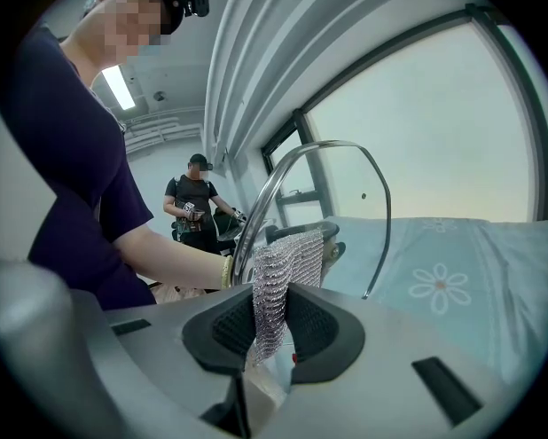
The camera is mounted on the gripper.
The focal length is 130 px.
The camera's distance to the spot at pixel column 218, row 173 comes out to two hundred sixty centimetres.
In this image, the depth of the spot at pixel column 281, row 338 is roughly nine centimetres.
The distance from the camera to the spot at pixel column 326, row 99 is eighty-nine centimetres.
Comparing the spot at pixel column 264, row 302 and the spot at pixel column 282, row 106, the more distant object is the spot at pixel column 282, row 106.
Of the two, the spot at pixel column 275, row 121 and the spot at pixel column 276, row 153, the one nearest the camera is the spot at pixel column 275, row 121.
